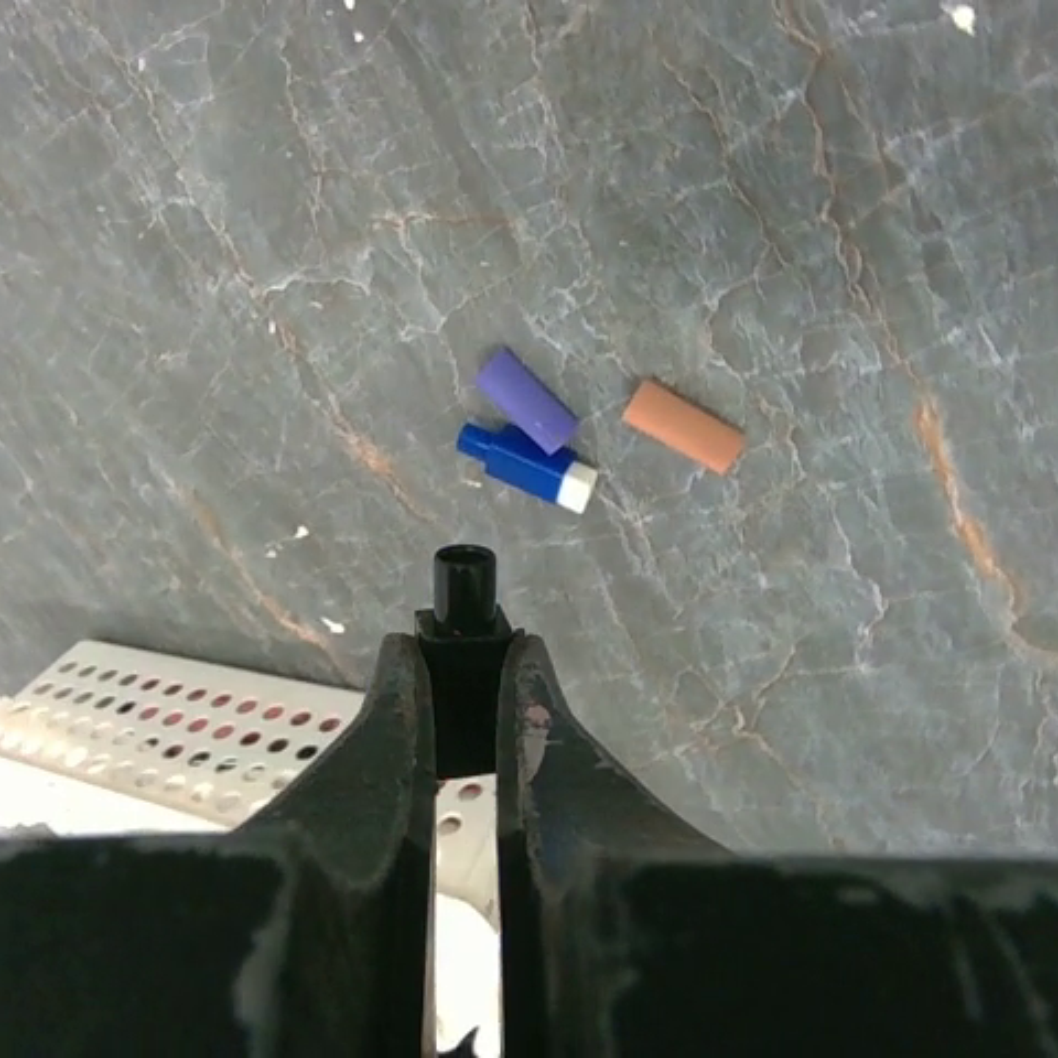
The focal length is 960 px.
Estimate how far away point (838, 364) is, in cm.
22.2
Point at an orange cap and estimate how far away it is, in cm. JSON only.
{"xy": [662, 413], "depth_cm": 24.1}
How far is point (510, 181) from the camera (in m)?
0.231
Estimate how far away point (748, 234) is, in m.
0.213
